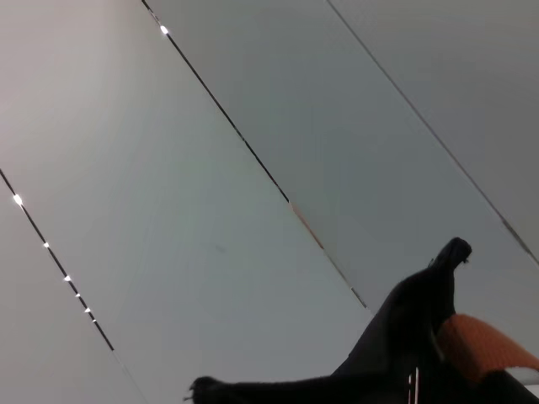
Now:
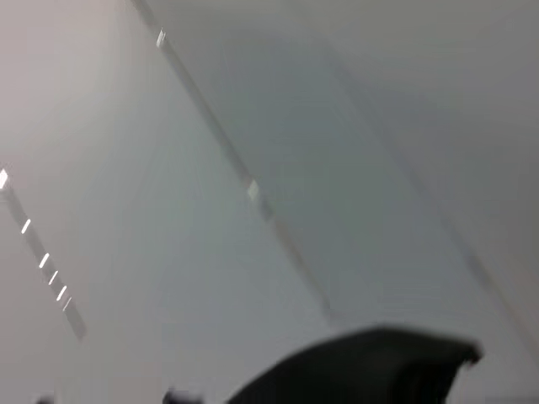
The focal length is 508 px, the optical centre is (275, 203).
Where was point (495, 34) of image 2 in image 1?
out of view
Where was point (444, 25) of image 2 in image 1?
out of view
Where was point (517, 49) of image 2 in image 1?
out of view
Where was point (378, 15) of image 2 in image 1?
out of view
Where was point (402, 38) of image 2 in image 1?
out of view
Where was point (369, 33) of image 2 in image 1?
out of view
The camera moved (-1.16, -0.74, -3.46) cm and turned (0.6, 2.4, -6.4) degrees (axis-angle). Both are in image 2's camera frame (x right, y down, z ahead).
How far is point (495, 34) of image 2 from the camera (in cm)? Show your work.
In image 1: out of view, so can't triangulate
Estimated depth ≈ 50.2 cm
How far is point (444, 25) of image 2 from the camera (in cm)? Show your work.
In image 1: out of view, so can't triangulate
Estimated depth ≈ 52.4 cm
